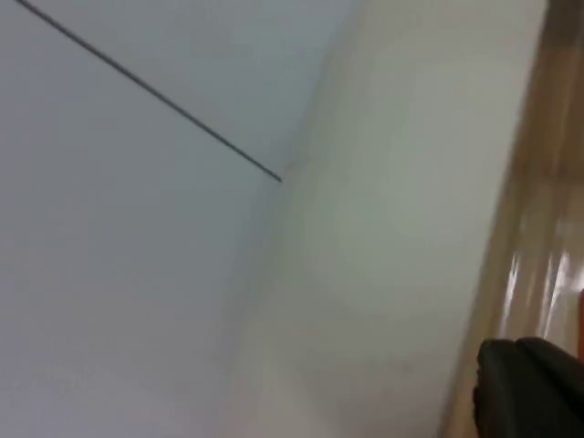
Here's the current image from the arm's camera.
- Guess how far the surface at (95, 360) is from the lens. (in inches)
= 13.4
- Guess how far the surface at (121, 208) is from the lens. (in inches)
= 12.7
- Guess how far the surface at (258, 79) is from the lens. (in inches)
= 14.6
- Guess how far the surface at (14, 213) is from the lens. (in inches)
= 10.8
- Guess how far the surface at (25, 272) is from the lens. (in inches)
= 11.3
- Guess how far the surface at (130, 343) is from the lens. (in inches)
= 14.2
